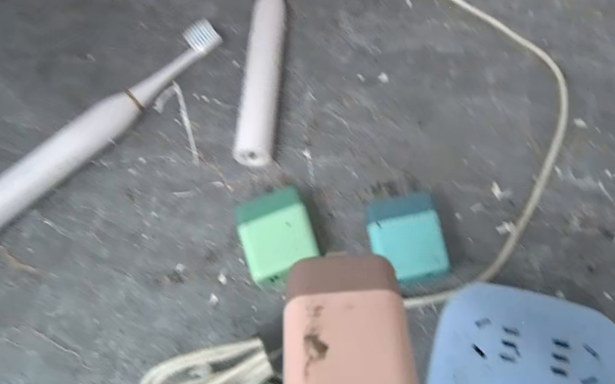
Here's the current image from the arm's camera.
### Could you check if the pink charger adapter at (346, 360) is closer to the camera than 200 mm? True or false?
True

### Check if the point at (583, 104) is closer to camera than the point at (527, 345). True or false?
False

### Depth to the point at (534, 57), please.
326 mm

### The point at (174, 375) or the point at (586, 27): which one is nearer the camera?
The point at (174, 375)

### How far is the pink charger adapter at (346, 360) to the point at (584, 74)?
306 mm

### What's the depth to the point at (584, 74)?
316 mm

